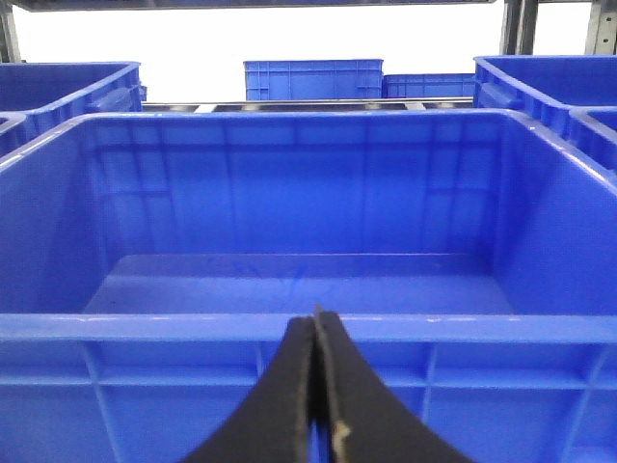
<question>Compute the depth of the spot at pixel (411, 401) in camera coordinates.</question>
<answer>Approximately 20.2 cm</answer>
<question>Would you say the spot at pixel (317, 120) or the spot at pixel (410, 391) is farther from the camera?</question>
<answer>The spot at pixel (317, 120)</answer>
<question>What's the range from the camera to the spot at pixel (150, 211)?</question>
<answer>Approximately 51.1 cm</answer>
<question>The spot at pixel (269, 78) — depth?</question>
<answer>Approximately 150.8 cm</answer>
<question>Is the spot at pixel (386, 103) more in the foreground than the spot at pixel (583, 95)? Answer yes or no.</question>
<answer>No</answer>
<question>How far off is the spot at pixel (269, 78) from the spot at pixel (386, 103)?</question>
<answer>Approximately 50.8 cm</answer>
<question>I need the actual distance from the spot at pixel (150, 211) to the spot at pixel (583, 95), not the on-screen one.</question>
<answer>Approximately 69.6 cm</answer>
